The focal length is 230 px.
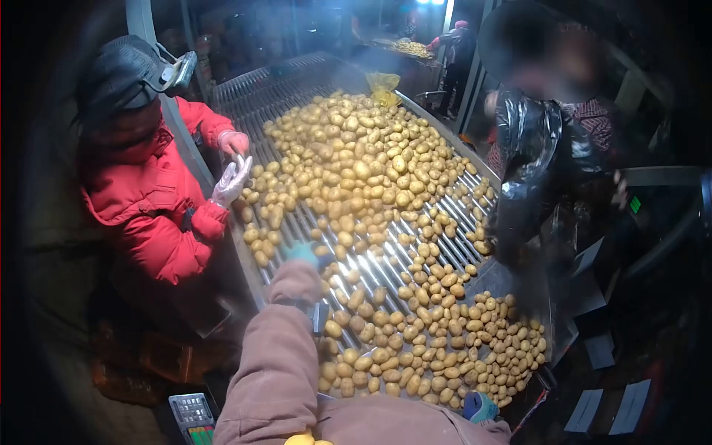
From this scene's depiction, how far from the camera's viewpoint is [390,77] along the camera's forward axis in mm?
1041

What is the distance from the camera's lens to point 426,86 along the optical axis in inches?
76.73

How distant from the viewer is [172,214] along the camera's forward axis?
40.3 centimetres

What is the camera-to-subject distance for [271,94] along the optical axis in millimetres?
1097

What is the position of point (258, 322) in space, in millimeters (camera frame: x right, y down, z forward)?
(-182, 157, 322)

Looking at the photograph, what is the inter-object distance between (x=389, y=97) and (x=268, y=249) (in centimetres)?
88.8

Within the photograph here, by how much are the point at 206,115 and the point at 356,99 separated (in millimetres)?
585

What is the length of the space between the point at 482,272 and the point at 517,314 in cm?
19.9

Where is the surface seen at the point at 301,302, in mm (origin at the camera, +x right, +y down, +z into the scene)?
(-132, 147, 417)

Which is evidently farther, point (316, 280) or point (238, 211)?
point (238, 211)

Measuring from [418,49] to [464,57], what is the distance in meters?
0.61

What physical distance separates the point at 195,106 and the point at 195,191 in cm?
31.5

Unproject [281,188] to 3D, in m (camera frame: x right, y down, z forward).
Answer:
(-0.303, -0.139, 0.747)

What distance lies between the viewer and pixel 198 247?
1.481 ft

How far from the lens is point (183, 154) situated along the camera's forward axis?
17.39 inches

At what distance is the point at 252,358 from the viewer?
0.24m

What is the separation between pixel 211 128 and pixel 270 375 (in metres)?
0.66

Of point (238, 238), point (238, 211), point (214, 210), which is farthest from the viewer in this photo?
point (238, 211)

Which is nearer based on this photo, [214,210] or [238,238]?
[214,210]

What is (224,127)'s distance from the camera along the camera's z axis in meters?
0.52

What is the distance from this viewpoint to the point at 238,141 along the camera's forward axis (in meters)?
0.50

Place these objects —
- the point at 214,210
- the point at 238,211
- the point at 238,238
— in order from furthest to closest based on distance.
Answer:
the point at 238,211 > the point at 238,238 > the point at 214,210
